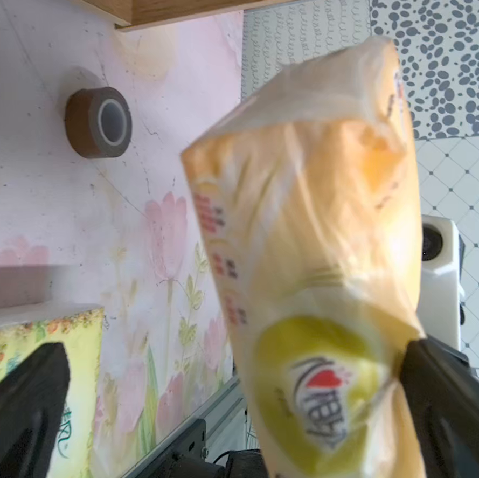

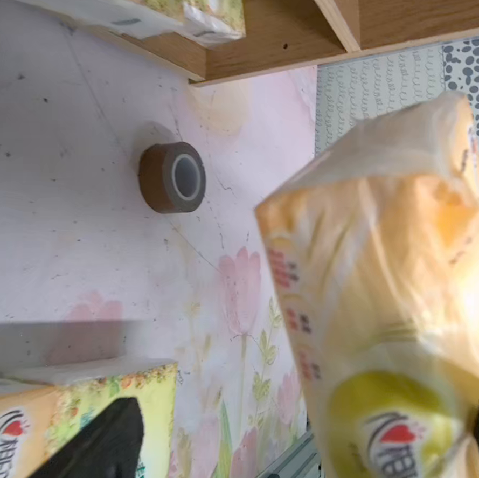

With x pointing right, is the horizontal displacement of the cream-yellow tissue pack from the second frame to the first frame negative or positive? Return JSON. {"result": "negative"}
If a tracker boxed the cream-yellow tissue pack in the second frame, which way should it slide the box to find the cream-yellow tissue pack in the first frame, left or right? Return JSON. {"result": "left"}
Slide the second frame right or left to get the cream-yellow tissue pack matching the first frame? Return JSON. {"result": "left"}
